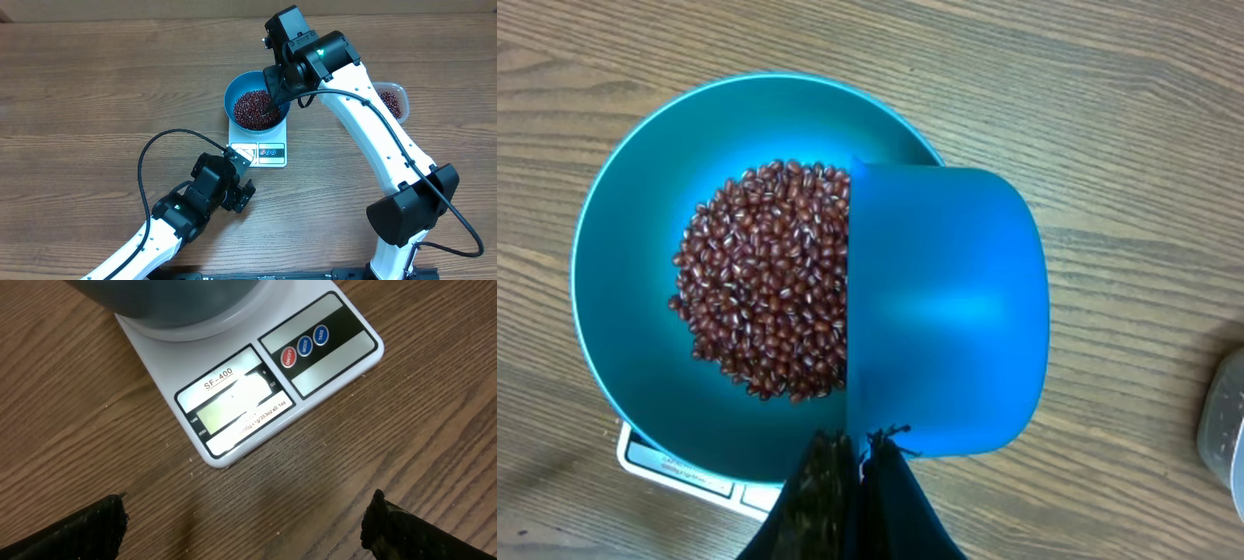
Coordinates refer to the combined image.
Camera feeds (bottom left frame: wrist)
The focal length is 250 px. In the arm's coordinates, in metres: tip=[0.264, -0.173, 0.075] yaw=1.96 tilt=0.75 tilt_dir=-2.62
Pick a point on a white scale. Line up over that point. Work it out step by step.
White scale: pixel (327, 365)
Spot straight below the gripper: (262, 503)
Gap right in the picture ≈ 0.048 m
Gap up in the picture ≈ 0.093 m
Picture right, in the arm's axes = (cos(yaw), sin(yaw)) = (cos(1.96), sin(1.96)) = (-0.379, 0.925)
Picture up, in the arm's axes = (-sin(yaw), cos(yaw)) = (-0.925, -0.379)
Move = gap right · picture right + gap up · picture up = 0.048 · (-0.379, 0.925) + 0.093 · (-0.925, -0.379) = (-0.104, 0.009) m
New position = tip + move = (0.264, -0.173) + (-0.104, 0.009) = (0.160, -0.164) m
Length of the move = √((-0.104)² + 0.009²) = 0.104 m
Lined up before moving (within 0.02 m)? 0.104 ≥ 0.02, so no
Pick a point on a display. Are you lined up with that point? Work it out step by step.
Display: pixel (233, 404)
Spot straight below the gripper: (262, 503)
Gap right in the picture ≈ -0.018 m
Gap up in the picture ≈ 0.067 m
Picture right, in the arm's axes = (cos(yaw), sin(yaw)) = (cos(1.96), sin(1.96)) = (-0.379, 0.925)
Picture up, in the arm's axes = (-sin(yaw), cos(yaw)) = (-0.925, -0.379)
Move = gap right · picture right + gap up · picture up = -0.018 · (-0.379, 0.925) + 0.067 · (-0.925, -0.379) = (-0.055, -0.042) m
New position = tip + move = (0.264, -0.173) + (-0.055, -0.042) = (0.209, -0.215) m
Length of the move = √((-0.055)² + (-0.042)²) = 0.069 m
Lined up (within 0.02 m)? 0.069 ≥ 0.02, so no
